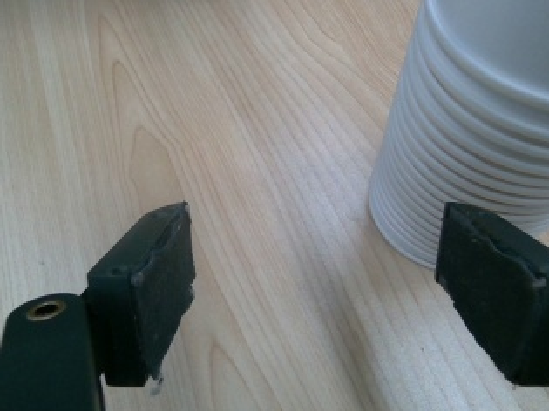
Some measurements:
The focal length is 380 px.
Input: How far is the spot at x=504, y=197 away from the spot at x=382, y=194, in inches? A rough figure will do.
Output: 2 in
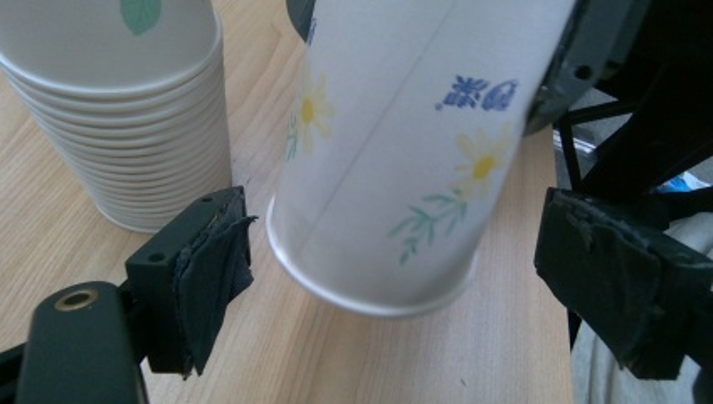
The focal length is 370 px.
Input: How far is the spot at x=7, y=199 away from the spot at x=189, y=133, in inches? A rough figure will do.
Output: 5 in
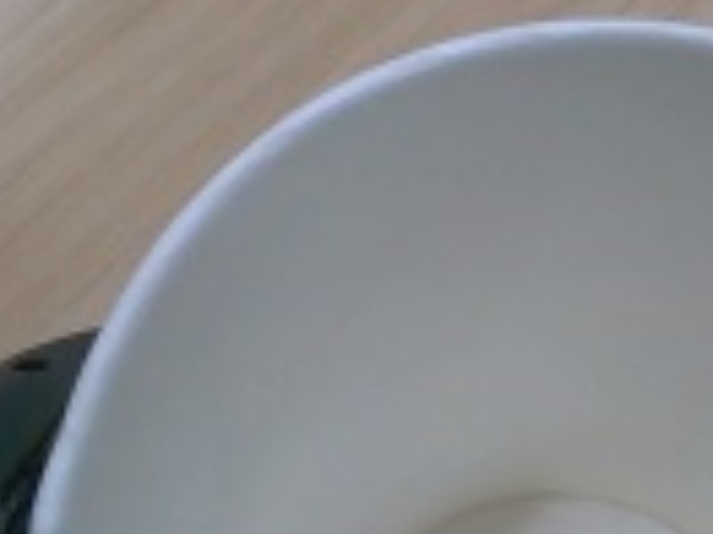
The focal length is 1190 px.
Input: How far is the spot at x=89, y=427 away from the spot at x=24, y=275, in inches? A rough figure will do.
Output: 5 in
